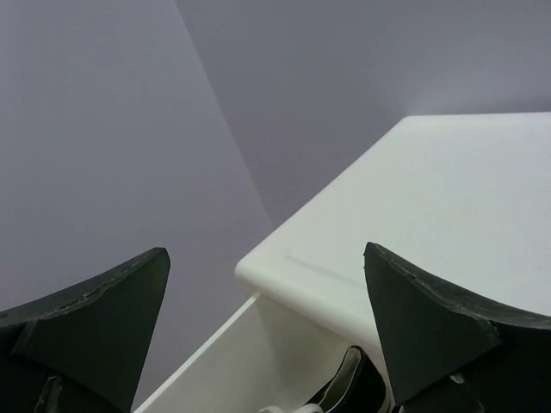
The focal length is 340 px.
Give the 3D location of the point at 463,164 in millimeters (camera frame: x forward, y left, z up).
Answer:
(373, -206, 49)

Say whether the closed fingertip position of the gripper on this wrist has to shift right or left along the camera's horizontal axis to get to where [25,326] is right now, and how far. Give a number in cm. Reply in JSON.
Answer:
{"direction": "left", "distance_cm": 4.5}

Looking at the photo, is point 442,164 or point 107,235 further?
point 107,235

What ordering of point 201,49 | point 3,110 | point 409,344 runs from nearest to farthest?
point 409,344
point 3,110
point 201,49

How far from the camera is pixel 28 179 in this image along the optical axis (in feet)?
1.687

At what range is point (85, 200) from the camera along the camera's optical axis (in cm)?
57.6

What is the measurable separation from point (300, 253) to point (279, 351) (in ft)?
0.380

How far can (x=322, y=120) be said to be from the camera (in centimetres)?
62.0

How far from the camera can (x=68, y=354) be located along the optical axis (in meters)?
0.078

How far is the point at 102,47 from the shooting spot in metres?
0.565

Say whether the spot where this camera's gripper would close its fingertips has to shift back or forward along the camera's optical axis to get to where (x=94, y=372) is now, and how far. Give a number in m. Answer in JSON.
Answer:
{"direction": "back", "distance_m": 0.060}

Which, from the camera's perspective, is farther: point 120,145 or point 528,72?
point 120,145

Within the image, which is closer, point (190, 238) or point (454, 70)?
point (454, 70)

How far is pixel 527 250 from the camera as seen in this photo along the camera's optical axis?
245 mm

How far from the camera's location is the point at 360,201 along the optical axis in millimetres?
379

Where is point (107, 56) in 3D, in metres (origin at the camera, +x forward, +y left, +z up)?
(0.572, 0.289, 0.259)

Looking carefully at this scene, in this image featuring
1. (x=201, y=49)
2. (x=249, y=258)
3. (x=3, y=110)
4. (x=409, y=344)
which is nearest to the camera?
(x=409, y=344)

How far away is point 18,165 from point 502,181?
2.073 ft

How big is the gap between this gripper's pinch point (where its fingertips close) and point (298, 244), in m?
0.199

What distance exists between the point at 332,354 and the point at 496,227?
228mm

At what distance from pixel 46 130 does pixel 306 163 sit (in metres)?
0.458

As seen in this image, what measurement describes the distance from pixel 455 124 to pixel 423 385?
45.4 cm

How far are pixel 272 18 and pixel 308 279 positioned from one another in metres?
0.463

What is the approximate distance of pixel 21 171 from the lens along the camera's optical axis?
1.661 feet

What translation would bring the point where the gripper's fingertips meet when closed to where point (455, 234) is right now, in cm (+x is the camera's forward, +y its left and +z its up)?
(13.6, -15.6, -0.2)

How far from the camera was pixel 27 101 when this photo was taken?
502 millimetres

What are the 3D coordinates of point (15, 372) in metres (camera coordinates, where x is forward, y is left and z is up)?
(0.063, 0.049, -0.031)
